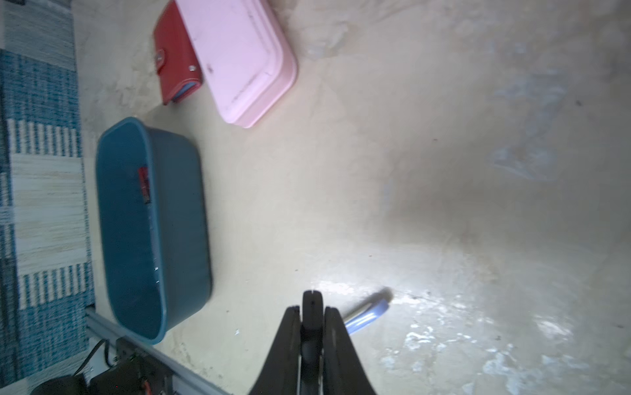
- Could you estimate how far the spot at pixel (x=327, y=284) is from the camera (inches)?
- Looks like 8.1 in.
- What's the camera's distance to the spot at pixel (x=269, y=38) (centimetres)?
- Somewhere near 19.4 cm.
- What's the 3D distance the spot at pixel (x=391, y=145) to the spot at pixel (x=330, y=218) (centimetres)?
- ~7.7 cm
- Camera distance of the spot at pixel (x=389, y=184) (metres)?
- Somewhere near 0.174 m.
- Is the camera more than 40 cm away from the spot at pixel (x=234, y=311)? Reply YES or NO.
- NO
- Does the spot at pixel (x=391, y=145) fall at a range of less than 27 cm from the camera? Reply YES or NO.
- YES
